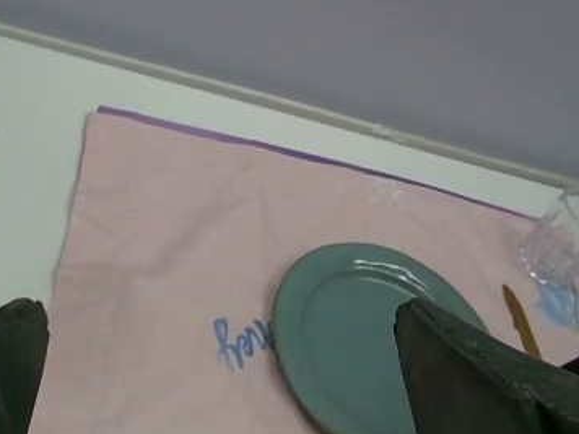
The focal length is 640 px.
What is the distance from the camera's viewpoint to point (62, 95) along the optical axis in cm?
62.0

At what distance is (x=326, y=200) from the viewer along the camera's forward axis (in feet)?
2.150

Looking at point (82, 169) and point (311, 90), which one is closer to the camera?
point (82, 169)

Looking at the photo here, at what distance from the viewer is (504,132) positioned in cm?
82.0

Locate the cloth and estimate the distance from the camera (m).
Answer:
(161, 412), 0.440 m

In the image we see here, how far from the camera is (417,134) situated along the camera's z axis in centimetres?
81.1

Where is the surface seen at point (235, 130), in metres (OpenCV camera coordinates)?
(-0.059, -0.092, 0.681)

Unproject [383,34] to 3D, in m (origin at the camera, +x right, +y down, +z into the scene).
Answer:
(0.101, -0.197, 0.706)

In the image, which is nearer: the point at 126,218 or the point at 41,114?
the point at 126,218

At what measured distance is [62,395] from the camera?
42.3 cm

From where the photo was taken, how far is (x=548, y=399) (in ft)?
0.287

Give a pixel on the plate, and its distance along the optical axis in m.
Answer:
(373, 355), 0.543 m

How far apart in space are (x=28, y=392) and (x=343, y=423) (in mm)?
377

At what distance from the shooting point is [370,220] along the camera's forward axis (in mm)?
661

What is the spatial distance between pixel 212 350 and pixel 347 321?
0.130 meters

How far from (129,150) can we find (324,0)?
258 millimetres

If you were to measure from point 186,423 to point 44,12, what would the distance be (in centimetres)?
46.5

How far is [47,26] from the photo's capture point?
2.214 ft

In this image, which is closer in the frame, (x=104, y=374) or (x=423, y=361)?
(x=423, y=361)
